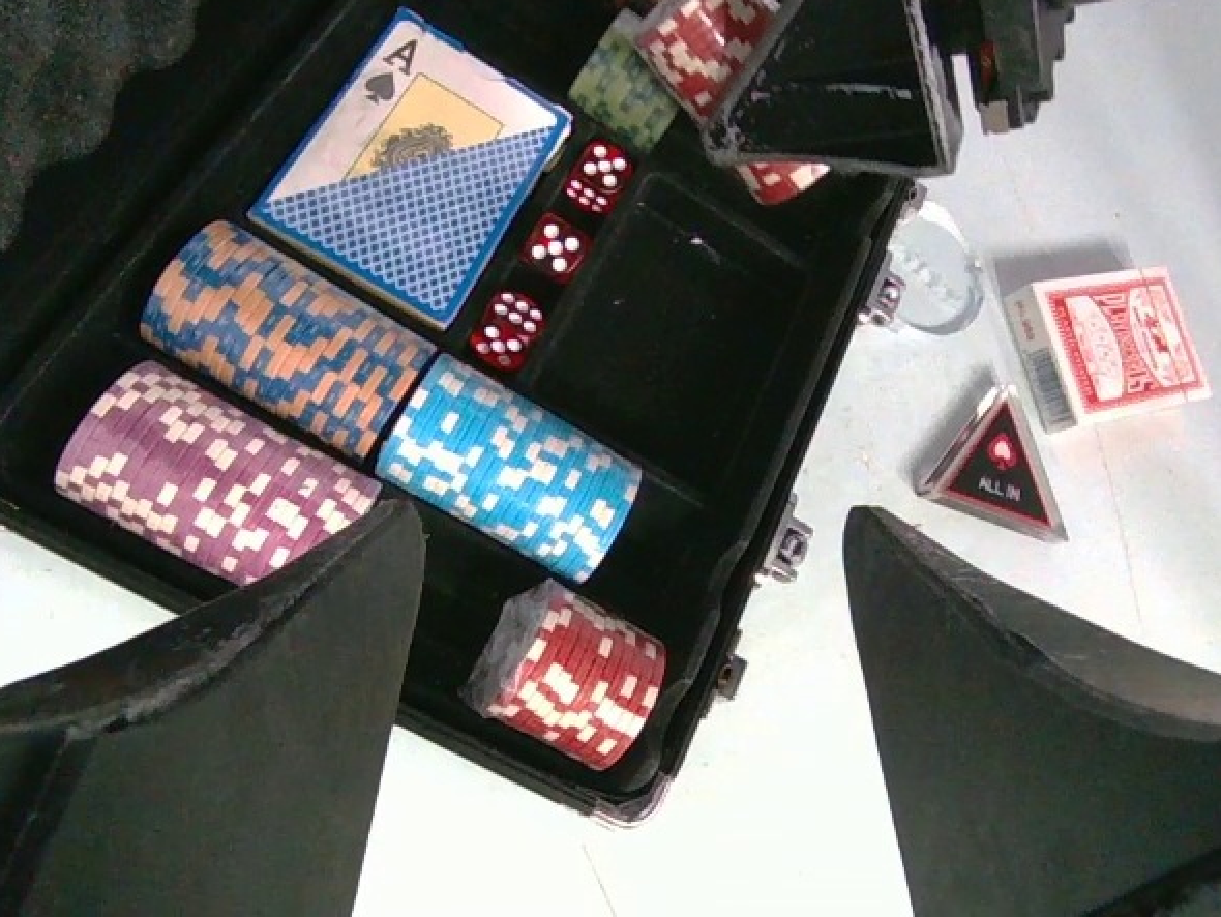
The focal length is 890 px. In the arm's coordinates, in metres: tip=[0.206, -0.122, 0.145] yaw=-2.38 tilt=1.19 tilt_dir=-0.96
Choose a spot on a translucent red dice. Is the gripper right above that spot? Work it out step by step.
Translucent red dice: at (514, 321)
Where the gripper would land: (474, 593)
Error right in the picture ≈ 0.006 m
Error up in the picture ≈ 0.081 m
Picture right, in the arm's axes = (cos(yaw), sin(yaw)) = (cos(-2.38), sin(-2.38)) = (-0.724, -0.690)
Picture up, in the arm's axes = (-sin(yaw), cos(yaw)) = (0.690, -0.724)
Move = error right × picture right + error up × picture up = 0.006 × (-0.724, -0.690) + 0.081 × (0.690, -0.724) = (0.052, -0.063) m
New position = tip + move = (0.206, -0.122) + (0.052, -0.063) = (0.258, -0.185) m
Distance to move = √(0.052² + (-0.063)²) = 0.082 m
Lined up (within 0.02 m)? 0.082 ≥ 0.02, so no
